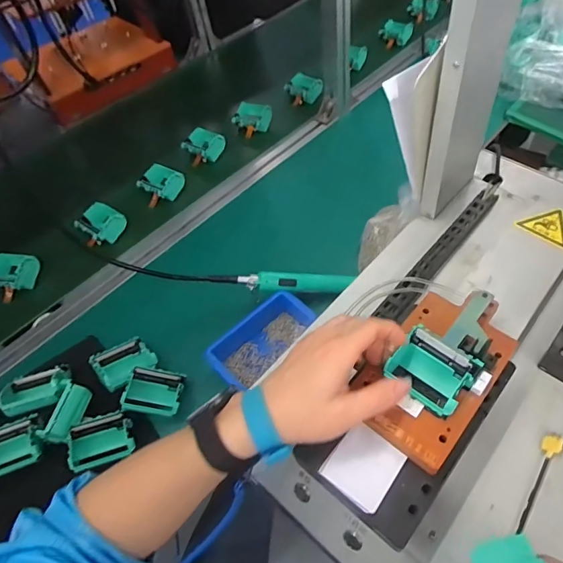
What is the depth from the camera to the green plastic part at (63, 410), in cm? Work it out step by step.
Edge pixels: (84, 386), (50, 442)
Actual size across the view ≈ 8.1 cm
Apparent size = √((84 - 50)² + (442 - 386)²) = 66 px
Focal length ≈ 430 px
Distance from the camera = focal length × actual size / apparent size = 430 × 8.1 / 66 = 52.8 cm
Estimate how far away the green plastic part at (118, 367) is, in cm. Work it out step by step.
Edge pixels: (100, 382), (153, 351)
Actual size across the view ≈ 8.4 cm
Apparent size = √((153 - 100)² + (382 - 351)²) = 61 px
Distance from the camera = focal length × actual size / apparent size = 430 × 8.4 / 61 = 59.2 cm
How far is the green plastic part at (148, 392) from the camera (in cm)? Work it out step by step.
Edge pixels: (124, 387), (180, 396)
Actual size across the view ≈ 7.5 cm
Apparent size = √((180 - 124)² + (396 - 387)²) = 57 px
Distance from the camera = focal length × actual size / apparent size = 430 × 7.5 / 57 = 56.6 cm
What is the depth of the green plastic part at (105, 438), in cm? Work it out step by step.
Edge pixels: (66, 460), (134, 440)
Actual size across the view ≈ 8.7 cm
Apparent size = √((134 - 66)² + (460 - 440)²) = 71 px
Distance from the camera = focal length × actual size / apparent size = 430 × 8.7 / 71 = 52.7 cm
